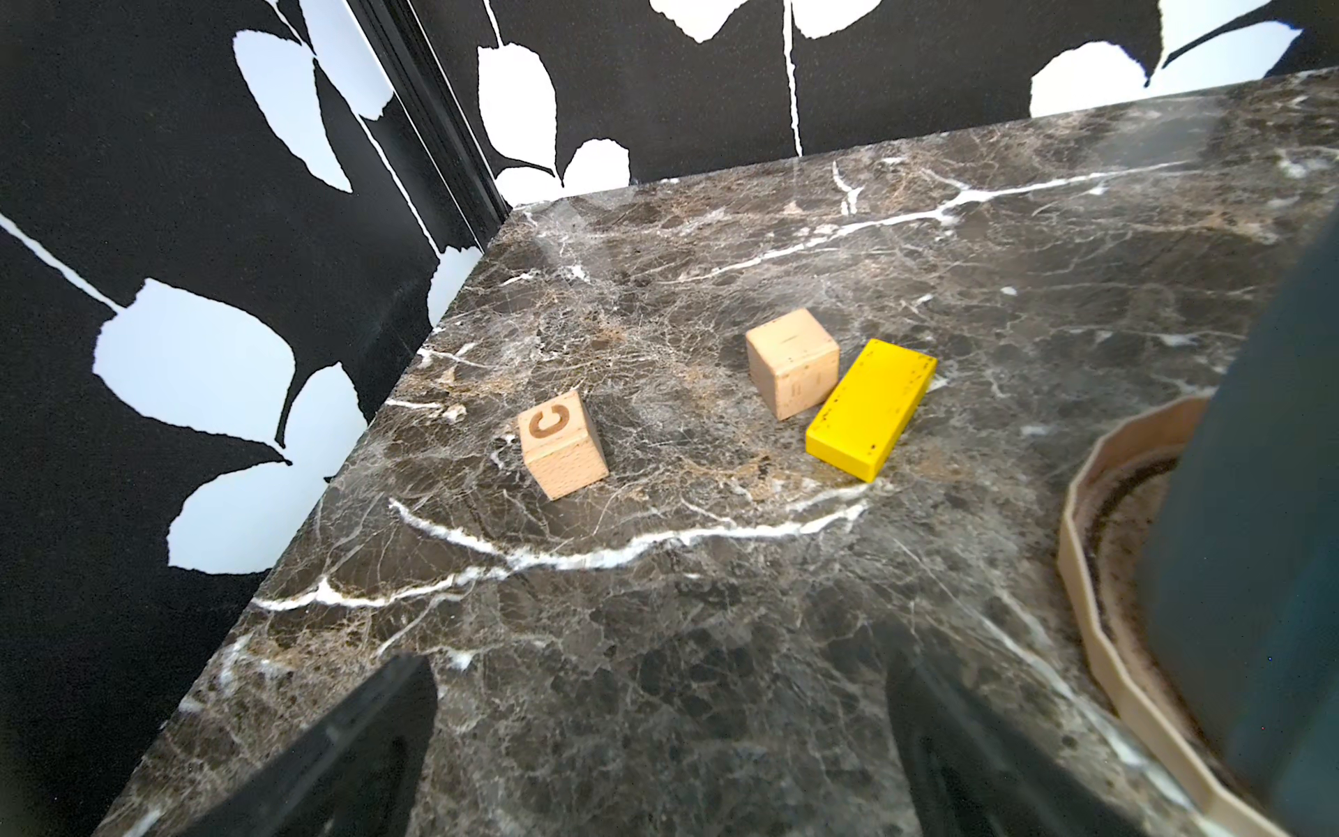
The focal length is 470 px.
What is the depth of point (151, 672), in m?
0.230
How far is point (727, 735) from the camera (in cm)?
14.5
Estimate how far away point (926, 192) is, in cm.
29.4
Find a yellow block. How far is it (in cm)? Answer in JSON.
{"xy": [862, 420], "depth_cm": 18.5}
